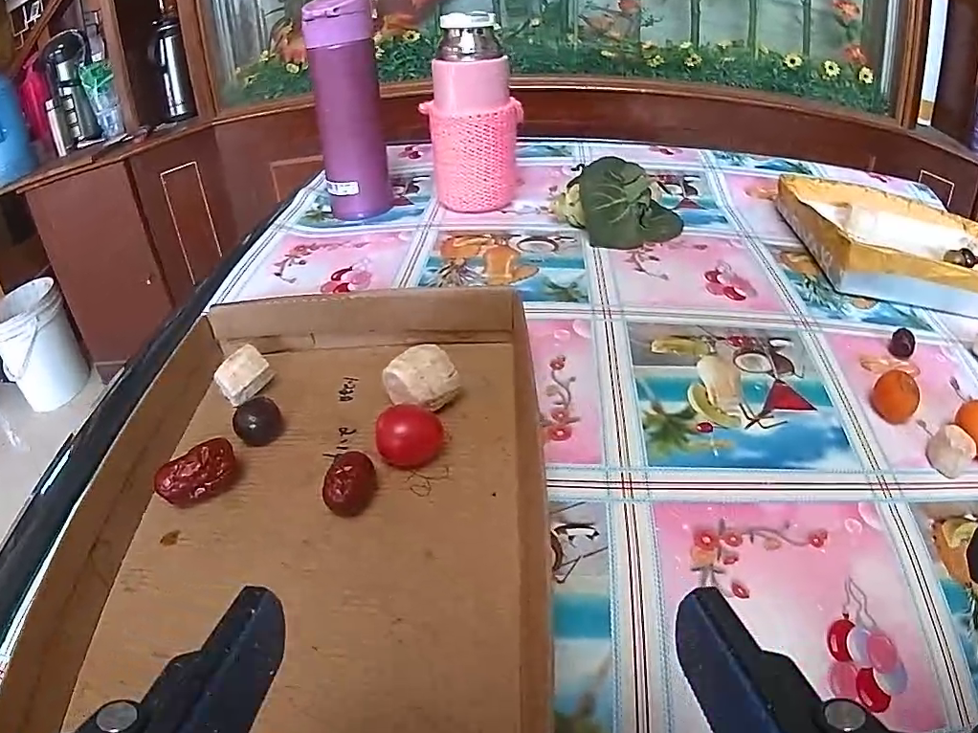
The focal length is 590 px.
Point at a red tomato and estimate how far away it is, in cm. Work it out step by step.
Location: (407, 433)
Endpoints: (375, 436), (444, 436)
Size in pixels = 444 - 375 = 69 px
True size: about 3.2 cm
Distance from the camera = focal length * true size / size in pixels = 590 * 3.2 / 69 = 27.4 cm
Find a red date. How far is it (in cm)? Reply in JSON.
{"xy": [194, 477], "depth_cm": 26.0}
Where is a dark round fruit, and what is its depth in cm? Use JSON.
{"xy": [257, 421], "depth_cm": 29.4}
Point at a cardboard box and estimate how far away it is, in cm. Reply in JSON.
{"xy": [975, 291], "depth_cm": 35.9}
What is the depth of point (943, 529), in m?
0.23
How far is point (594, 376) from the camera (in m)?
0.34
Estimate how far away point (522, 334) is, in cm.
31.6
